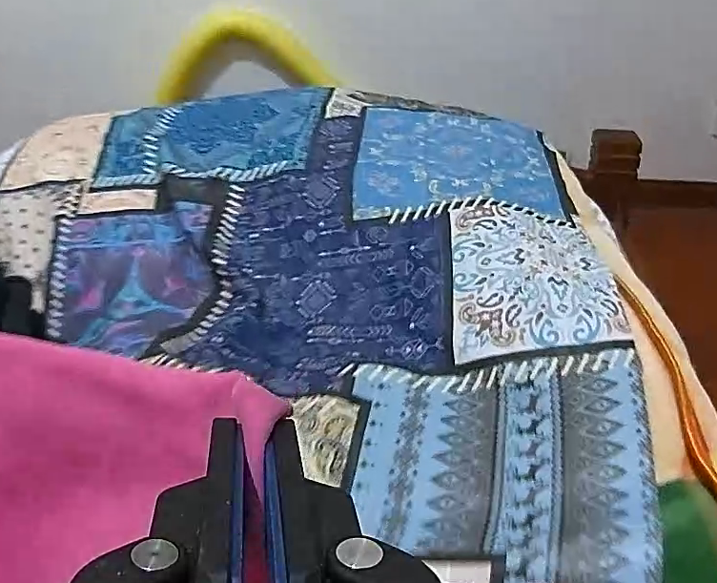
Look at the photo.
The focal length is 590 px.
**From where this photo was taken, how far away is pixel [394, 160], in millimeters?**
about 540 mm

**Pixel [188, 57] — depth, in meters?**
about 1.278 m

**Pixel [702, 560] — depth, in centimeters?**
about 24.3 cm

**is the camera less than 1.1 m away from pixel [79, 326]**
yes

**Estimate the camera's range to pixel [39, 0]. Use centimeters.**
about 118.6 cm

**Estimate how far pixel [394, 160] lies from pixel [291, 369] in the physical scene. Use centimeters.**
about 22.9 cm

